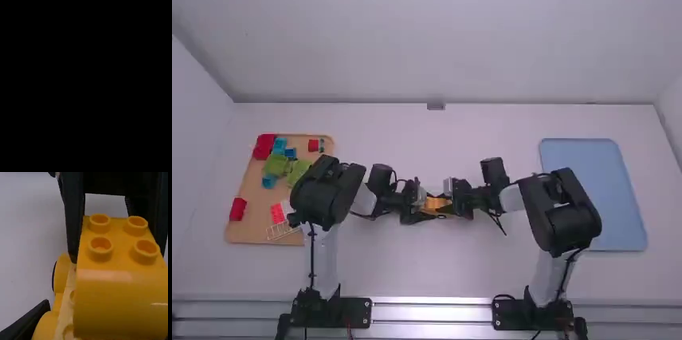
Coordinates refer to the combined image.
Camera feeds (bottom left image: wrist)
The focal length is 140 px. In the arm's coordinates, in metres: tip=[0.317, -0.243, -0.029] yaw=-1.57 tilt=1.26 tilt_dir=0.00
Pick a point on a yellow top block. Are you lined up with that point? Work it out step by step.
Yellow top block: pixel (122, 301)
Where the gripper would land if lowered straight down: (92, 306)
Error right in the picture ≈ 0.009 m
Error up in the picture ≈ -0.023 m (as if seen from straight overhead; perspective puts the point's pixel above the landing spot)
Picture right, in the arm's axes = (cos(yaw), sin(yaw)) = (cos(-1.57), sin(-1.57)) = (0.001, -1.000)
Picture up, in the arm's axes = (-sin(yaw), cos(yaw)) = (1.000, 0.001)
Move = error right · picture right + error up · picture up = 0.009 · (0.001, -1.000) + (-0.023) · (1.000, 0.001) = (-0.023, -0.009) m
New position = tip + move = (0.317, -0.243) + (-0.023, -0.009) = (0.294, -0.252) m
Length of the move = √((-0.023)² + (-0.009)²) = 0.025 m
Lined up (within 0.02 m)? 0.025 ≥ 0.02, so no
